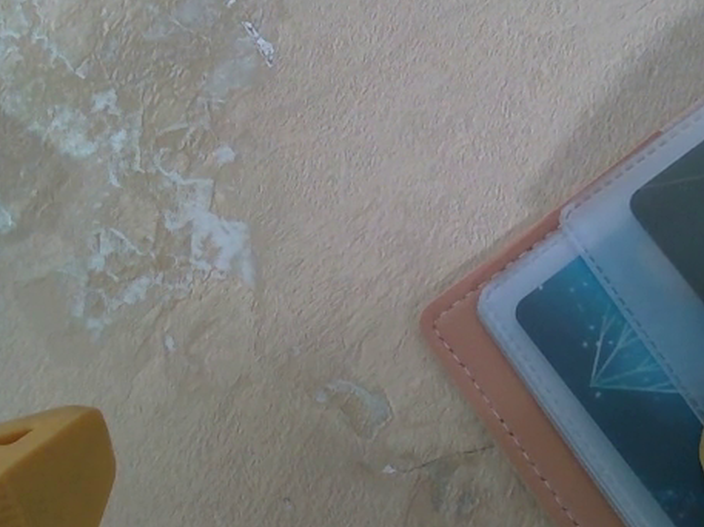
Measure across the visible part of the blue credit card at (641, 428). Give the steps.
True span ≈ 1.3 cm
Edge pixels: (614, 449), (681, 399)
Apparent span = √((681 - 614)² + (449 - 399)²) = 84 px
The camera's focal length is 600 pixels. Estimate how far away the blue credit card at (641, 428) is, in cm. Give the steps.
Distance from the camera = focal length · true span / apparent span = 600 · 1.3 / 84 = 9.3 cm
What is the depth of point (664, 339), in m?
0.095
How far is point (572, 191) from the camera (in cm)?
11.4
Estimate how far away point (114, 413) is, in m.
0.122
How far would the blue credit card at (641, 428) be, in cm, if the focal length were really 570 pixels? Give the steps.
Distance from the camera = focal length · true span / apparent span = 570 · 1.3 / 84 = 8.8 cm
